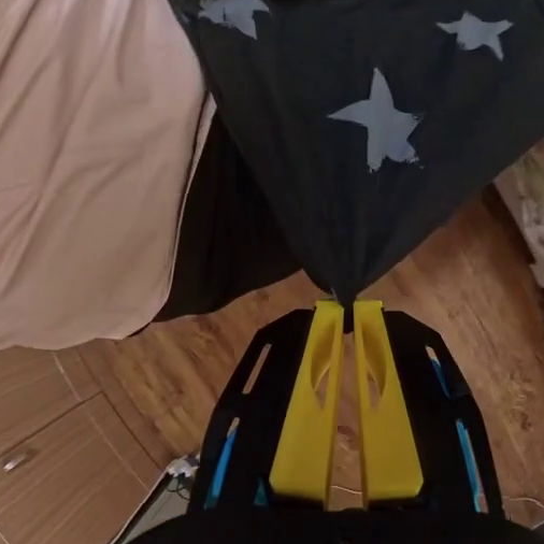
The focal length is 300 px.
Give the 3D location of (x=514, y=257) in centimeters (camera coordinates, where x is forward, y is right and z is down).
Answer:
(64.5, 65.0, -5.7)

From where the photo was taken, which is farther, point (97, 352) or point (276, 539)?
point (97, 352)

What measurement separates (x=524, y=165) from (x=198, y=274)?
21.26 inches

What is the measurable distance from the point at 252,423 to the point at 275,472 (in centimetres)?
1.5

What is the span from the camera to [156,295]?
21.6 centimetres

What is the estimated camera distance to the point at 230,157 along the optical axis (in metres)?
0.19

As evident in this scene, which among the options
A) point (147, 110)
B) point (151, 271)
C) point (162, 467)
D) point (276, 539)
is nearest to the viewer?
point (276, 539)

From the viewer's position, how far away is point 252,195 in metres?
0.21

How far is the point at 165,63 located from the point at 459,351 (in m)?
0.89

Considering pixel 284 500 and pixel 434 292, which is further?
pixel 434 292

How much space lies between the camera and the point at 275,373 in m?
0.08

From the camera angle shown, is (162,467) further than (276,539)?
Yes

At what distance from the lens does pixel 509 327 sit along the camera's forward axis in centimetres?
66.4

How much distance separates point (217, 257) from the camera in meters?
0.22

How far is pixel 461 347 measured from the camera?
0.71 m

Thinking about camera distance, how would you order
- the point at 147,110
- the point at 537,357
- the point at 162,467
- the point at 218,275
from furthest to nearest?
the point at 162,467
the point at 537,357
the point at 218,275
the point at 147,110

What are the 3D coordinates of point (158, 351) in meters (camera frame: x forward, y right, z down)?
(1.015, -0.405, 0.263)

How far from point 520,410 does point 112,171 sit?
1.11 m

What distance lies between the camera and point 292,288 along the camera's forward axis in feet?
2.80

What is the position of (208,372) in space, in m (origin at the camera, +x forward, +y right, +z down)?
(0.961, -0.220, 0.322)

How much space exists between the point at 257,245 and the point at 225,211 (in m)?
0.04

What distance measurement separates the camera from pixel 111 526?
0.65 meters

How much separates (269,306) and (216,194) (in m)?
0.70
